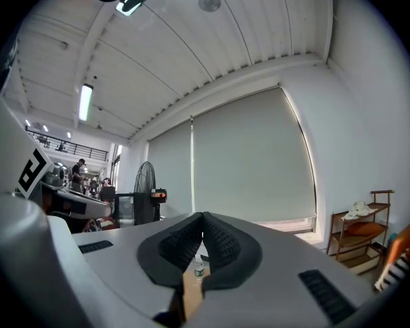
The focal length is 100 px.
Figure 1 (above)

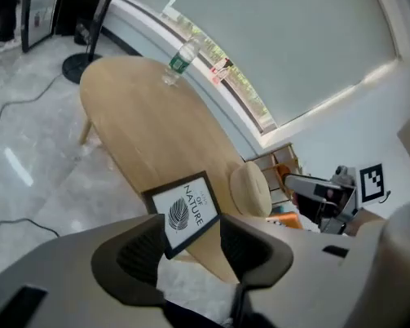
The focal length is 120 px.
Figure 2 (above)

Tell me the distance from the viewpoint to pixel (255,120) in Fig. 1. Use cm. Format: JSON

{"result_cm": 164}

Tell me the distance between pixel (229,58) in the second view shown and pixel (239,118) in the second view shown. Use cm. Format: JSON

{"result_cm": 66}

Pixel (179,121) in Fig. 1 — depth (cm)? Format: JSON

{"result_cm": 258}

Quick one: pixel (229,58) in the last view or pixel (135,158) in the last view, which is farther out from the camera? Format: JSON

{"result": "pixel (229,58) in the last view"}

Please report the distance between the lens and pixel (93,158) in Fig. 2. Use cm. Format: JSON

{"result_cm": 58}

